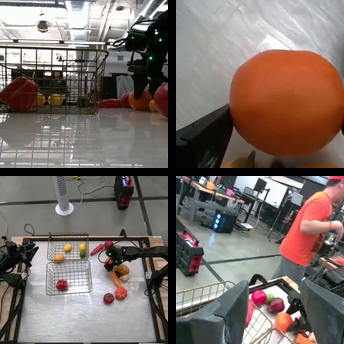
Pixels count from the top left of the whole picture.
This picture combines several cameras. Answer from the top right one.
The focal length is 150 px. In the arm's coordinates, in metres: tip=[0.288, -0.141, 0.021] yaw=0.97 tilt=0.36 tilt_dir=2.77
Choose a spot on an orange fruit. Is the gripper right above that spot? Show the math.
Orange fruit: pixel (287, 101)
Spot straight below the gripper: (285, 110)
Error right in the image ≈ 0.001 m
Error up in the image ≈ 0.011 m
Image right, in the arm's axes = (cos(yaw), sin(yaw)) = (cos(0.97), sin(0.97)) = (0.565, 0.825)
Image up, in the arm's axes = (-sin(yaw), cos(yaw)) = (-0.825, 0.565)
Move = error right × image right + error up × image up = 0.001 × (0.565, 0.825) + 0.011 × (-0.825, 0.565) = (-0.009, 0.007) m
Target = tip + move = (0.288, -0.141) + (-0.009, 0.007) = (0.279, -0.134) m
Length of the move = √((-0.009)² + 0.007²) = 0.011 m
Lined up (within 0.02 m)? 0.011 < 0.02, so yes
